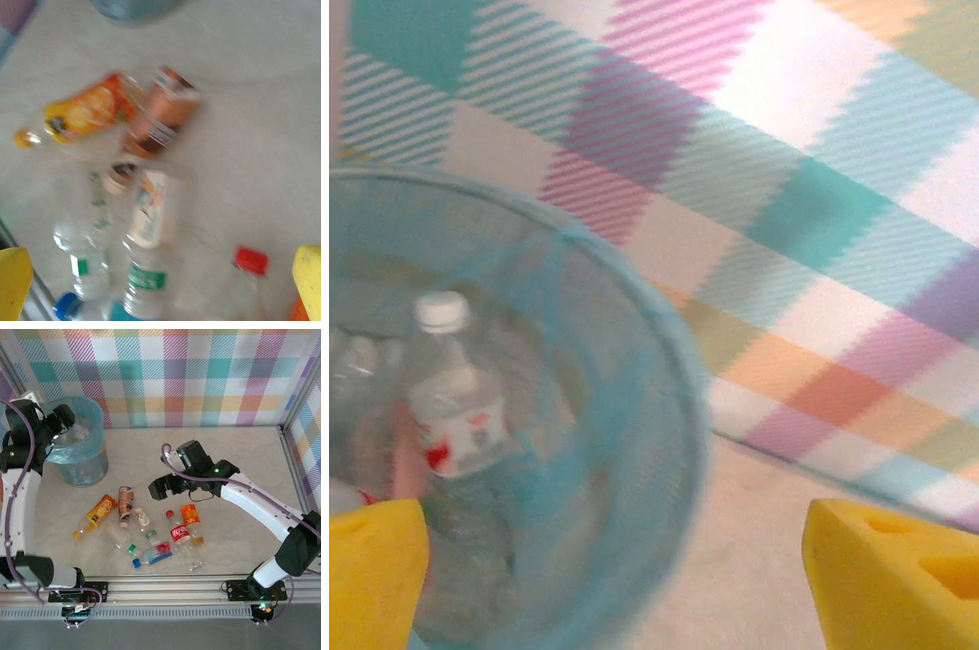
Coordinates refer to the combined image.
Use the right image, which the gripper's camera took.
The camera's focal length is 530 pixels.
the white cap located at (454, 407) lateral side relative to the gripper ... left
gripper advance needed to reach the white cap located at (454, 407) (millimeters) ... 228
